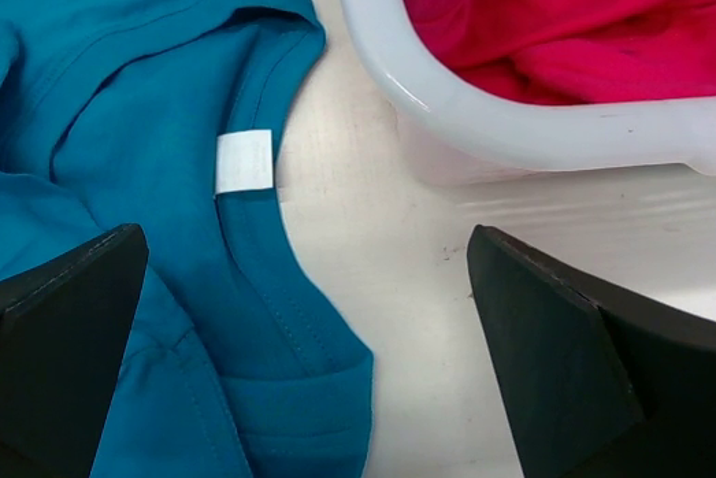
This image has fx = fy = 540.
Question: Before the grasp: does the white label fit within a 40 millimetres grip aperture?
Answer: Yes

Question: Looking at this photo, what's the depth of the white plastic basket, in mm?
Answer: 106 millimetres

Question: Work out how far the white label is from the camera's viewpoint. (Unit: mm)
Answer: 203 millimetres

